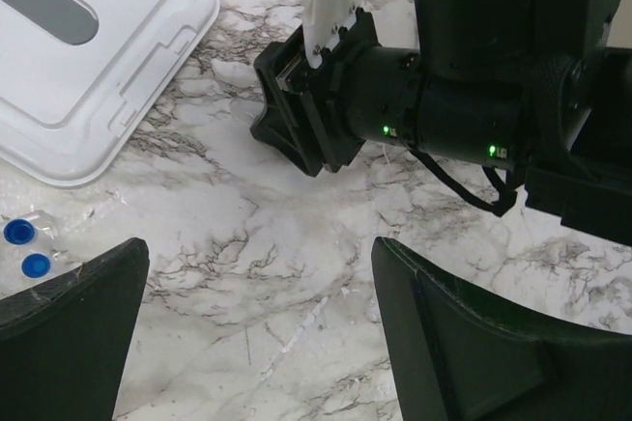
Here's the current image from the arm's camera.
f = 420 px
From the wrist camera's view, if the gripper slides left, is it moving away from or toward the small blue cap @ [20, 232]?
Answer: toward
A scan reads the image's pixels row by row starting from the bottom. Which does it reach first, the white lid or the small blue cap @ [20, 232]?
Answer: the small blue cap
